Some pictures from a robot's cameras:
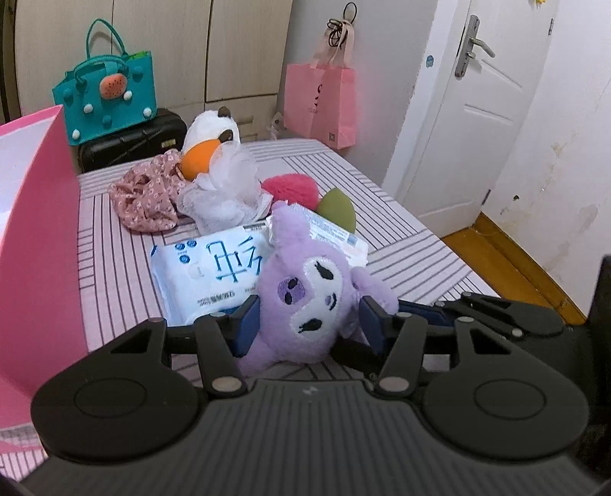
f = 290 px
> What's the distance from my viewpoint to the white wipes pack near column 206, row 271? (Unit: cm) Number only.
20
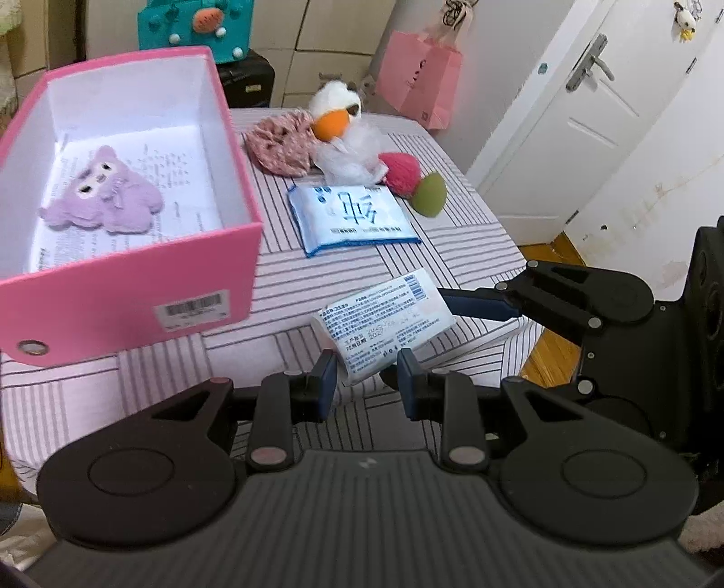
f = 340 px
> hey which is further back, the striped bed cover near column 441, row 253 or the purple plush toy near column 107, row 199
striped bed cover
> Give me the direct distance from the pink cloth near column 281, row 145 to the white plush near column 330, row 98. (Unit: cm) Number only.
11
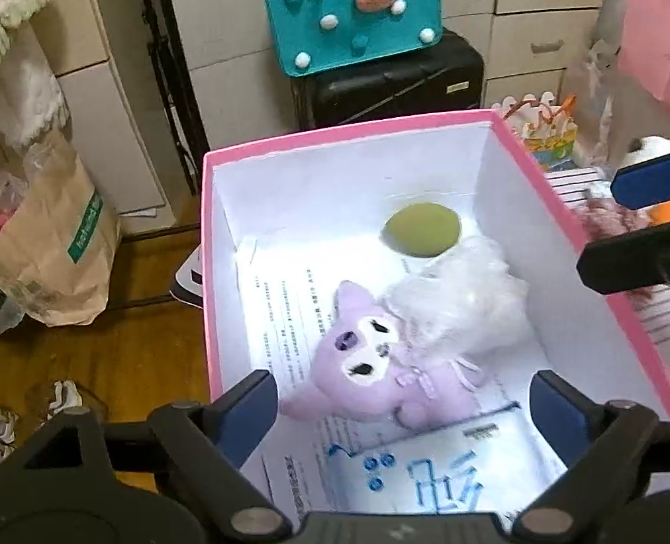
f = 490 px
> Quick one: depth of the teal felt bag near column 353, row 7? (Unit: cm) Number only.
73
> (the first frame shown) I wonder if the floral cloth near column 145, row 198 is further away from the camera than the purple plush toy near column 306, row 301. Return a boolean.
True
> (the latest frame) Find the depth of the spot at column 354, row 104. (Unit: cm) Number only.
84
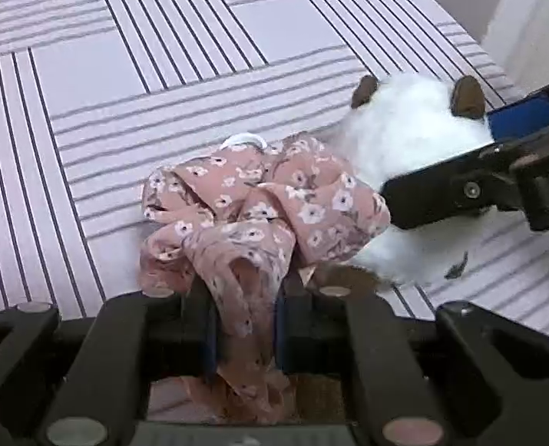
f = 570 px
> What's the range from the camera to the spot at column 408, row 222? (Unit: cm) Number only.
20
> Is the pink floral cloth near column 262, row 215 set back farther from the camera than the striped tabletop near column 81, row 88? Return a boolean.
False
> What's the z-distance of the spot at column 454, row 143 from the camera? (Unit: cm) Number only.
20
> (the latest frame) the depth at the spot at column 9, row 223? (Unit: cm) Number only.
24
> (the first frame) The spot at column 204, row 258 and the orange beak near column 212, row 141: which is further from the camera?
orange beak near column 212, row 141
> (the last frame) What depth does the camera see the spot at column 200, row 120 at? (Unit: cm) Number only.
29
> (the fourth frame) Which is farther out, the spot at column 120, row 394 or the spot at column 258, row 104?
spot at column 258, row 104
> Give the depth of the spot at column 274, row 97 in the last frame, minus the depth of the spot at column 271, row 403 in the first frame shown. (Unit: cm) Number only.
25
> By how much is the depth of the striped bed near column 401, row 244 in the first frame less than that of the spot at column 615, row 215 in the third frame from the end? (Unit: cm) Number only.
105
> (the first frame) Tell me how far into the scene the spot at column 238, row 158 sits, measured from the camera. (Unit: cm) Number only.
24
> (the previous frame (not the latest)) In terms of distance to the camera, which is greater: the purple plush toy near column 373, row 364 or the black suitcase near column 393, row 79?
black suitcase
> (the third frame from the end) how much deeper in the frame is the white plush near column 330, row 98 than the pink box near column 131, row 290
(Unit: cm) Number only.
23
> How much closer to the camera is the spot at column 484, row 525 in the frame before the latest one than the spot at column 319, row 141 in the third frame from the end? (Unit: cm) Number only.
30
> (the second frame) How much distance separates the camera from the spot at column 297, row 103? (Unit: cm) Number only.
119
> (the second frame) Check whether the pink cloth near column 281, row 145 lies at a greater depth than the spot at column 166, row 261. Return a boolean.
True
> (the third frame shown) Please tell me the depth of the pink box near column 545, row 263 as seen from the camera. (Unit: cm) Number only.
29
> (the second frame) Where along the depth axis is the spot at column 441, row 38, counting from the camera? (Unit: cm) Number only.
84
